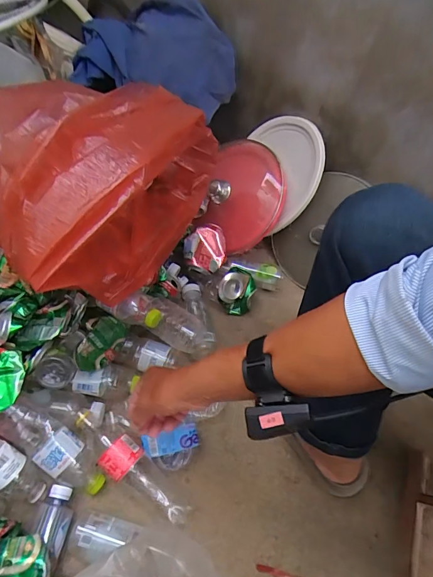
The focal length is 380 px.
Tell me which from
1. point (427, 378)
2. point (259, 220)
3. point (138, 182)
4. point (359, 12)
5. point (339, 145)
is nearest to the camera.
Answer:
point (427, 378)

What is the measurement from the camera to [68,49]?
3.697ft

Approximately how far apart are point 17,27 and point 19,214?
87.3 centimetres

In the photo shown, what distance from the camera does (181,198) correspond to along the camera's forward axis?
77.2 centimetres

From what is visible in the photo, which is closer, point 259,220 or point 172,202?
point 172,202

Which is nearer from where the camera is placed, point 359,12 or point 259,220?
point 359,12

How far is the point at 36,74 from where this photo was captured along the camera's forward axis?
3.607ft

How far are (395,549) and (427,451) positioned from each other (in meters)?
0.18

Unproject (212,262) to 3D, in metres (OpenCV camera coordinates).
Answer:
(-0.009, -0.057, 0.833)

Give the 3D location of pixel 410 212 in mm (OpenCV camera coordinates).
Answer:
(183, -71, 362)

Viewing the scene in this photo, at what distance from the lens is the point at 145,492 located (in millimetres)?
610

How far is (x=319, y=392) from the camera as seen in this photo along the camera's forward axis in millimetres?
383

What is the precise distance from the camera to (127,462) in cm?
60.2

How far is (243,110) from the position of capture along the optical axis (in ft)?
3.00

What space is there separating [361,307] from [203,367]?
18.2 cm

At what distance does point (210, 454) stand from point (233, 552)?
0.484 ft

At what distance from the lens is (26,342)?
61.2 cm

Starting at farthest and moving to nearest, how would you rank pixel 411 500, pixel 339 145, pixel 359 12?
pixel 339 145, pixel 411 500, pixel 359 12

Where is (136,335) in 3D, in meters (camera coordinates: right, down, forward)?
(-0.159, 0.093, 0.763)

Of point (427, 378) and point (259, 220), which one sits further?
point (259, 220)

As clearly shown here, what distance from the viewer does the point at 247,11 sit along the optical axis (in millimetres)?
749

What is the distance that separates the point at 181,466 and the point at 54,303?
1.156 ft

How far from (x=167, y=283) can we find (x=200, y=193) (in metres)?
0.20
